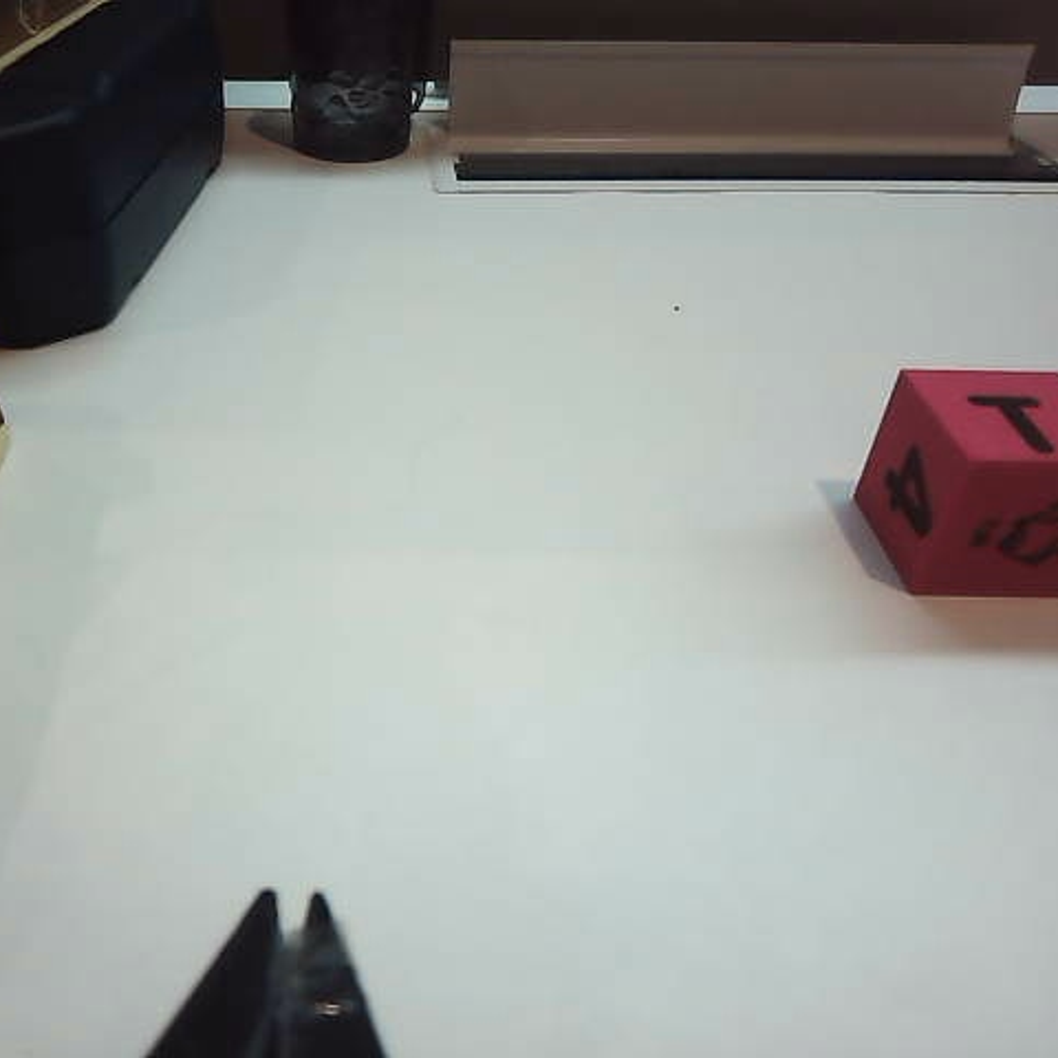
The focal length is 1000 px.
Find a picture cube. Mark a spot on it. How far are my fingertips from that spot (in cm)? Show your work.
Where the fingertips would meet: pixel (289, 932), depth ≈ 9.5 cm
Picture cube: pixel (973, 481), depth ≈ 27.9 cm
Forward = object depth − fingertip depth = 27.9 − 9.5 = 18.4 cm
Right of the fingertips ≈ 17.2 cm
Down from the fingertips ≈ -5.2 cm
Distance = √(forward² + right² + down²) = √(18.4² + 17.2² + (-5.2)²) = 25.7 cm
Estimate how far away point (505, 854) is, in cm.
23.3
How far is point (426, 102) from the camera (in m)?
0.695
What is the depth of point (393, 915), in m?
0.221
